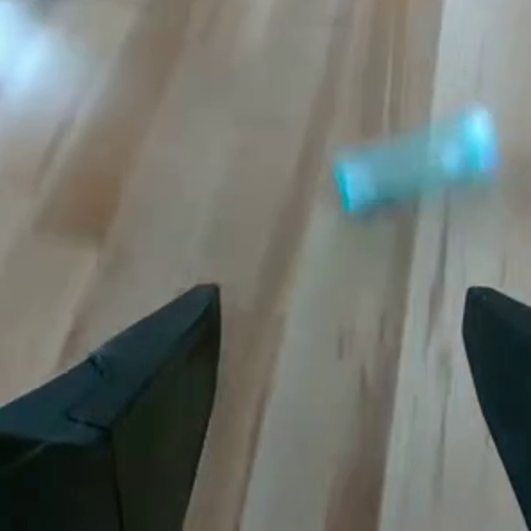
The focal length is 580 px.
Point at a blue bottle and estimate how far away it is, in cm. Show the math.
Position in the image: (446, 154)
Opposite edges: (337, 181), (496, 138)
Size in pixels = √((496 − 337)² + (181 − 138)²) = 165 px
Real size ≈ 6.3 cm
Depth = focal length × real size / size in pixels = 580 × 6.3 / 165 = 22.1 cm
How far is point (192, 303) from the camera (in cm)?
9.5
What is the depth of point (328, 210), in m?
0.240
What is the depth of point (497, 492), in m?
0.181
